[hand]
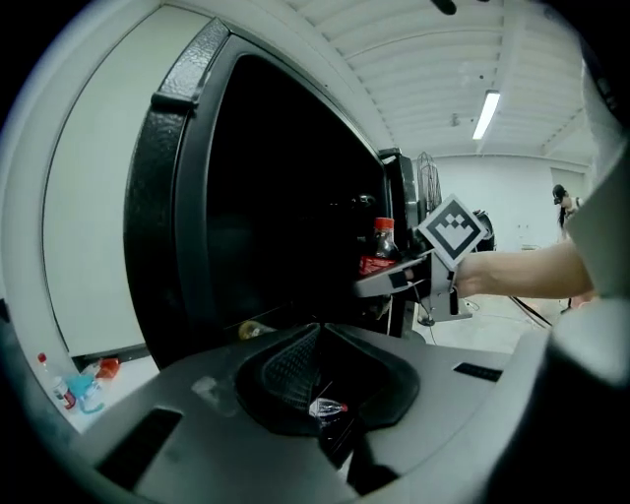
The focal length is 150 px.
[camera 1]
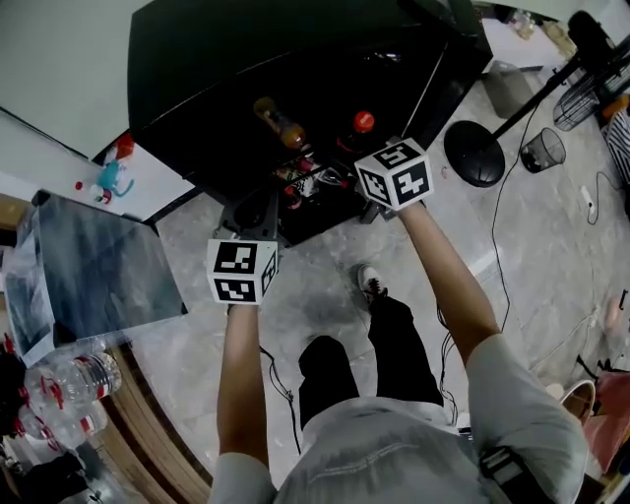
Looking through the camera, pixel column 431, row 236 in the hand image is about 15 centimetres away.
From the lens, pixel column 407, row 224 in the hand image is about 28 centimetres away.
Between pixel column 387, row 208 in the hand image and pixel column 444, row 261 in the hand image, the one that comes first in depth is pixel column 444, row 261 in the hand image.
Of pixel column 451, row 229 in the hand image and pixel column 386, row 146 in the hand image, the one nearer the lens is pixel column 451, row 229 in the hand image.
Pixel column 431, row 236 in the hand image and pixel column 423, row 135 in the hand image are 347 centimetres apart.
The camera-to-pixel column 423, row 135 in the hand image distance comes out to 204 centimetres.
